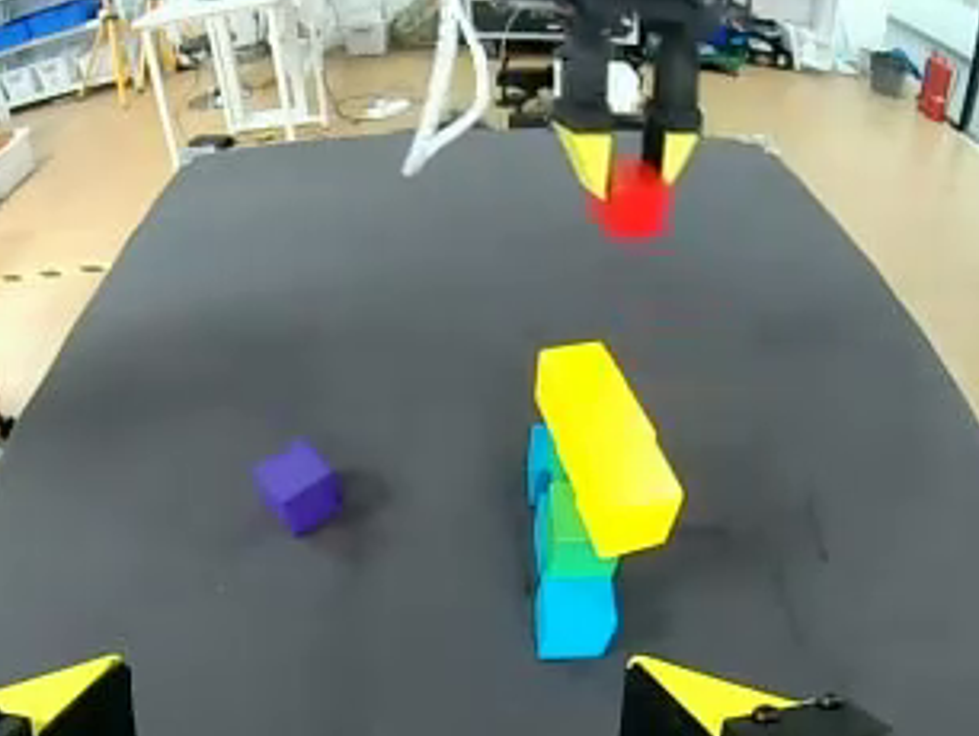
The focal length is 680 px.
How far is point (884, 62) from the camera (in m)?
3.092
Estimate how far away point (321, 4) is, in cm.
319.8
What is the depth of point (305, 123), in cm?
277.2
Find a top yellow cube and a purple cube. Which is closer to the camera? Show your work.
Top yellow cube: at (612, 456), depth: about 24.9 cm
Purple cube: at (299, 484), depth: about 32.9 cm
Depths: 24.9 < 32.9
Closer: top yellow cube
